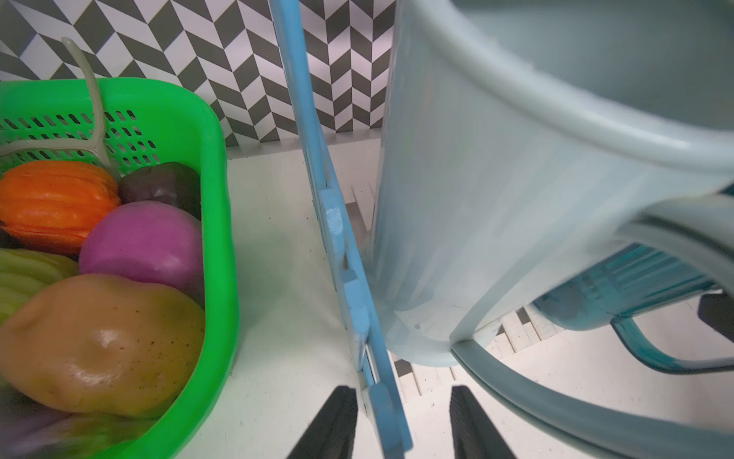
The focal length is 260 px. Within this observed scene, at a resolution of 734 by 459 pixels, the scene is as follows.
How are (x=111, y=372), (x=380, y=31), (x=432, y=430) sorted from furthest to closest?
(x=380, y=31) → (x=432, y=430) → (x=111, y=372)

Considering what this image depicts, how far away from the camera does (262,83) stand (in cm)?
28.5

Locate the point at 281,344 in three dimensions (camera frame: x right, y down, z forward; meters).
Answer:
(-0.087, 0.089, 0.229)

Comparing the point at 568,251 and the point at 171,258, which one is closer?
the point at 568,251

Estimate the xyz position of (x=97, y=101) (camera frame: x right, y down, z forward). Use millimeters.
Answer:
(-225, -102, 205)

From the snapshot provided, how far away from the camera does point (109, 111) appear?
0.213 metres

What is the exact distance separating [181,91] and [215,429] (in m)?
0.258

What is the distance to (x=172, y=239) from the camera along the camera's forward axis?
0.186 metres

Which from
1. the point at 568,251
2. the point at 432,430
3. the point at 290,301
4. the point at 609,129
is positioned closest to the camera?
the point at 609,129

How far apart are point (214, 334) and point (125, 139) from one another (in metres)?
0.208

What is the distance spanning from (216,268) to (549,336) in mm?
299

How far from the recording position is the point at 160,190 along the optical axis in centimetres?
22.2

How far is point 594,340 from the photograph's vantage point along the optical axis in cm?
26.7

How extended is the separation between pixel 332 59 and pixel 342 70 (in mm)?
18

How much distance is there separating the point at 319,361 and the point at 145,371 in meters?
0.121

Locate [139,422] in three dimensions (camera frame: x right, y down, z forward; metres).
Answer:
(-0.141, 0.101, 0.150)

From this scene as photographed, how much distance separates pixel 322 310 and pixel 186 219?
5.26 inches

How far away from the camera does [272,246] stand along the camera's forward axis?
27.1 centimetres

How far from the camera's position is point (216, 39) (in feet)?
0.785

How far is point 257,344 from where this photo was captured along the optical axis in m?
0.227

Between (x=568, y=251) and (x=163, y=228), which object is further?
(x=163, y=228)

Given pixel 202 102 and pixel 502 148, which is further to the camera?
pixel 202 102

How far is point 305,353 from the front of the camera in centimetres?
22.8
